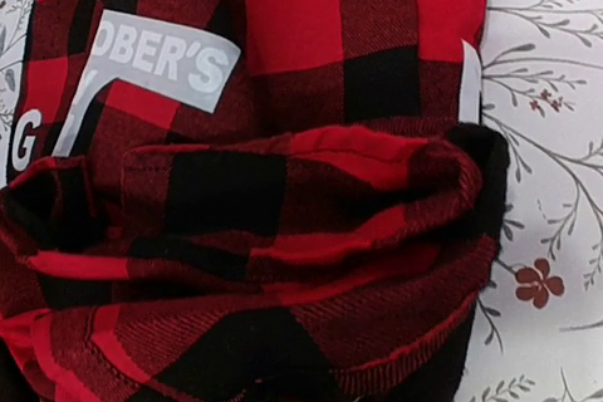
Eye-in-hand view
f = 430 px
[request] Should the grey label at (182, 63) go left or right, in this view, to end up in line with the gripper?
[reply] Right.
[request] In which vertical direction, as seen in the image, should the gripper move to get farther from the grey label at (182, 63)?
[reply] Down.
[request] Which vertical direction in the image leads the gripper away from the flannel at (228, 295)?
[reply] Down.
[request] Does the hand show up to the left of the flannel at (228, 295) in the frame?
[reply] No.
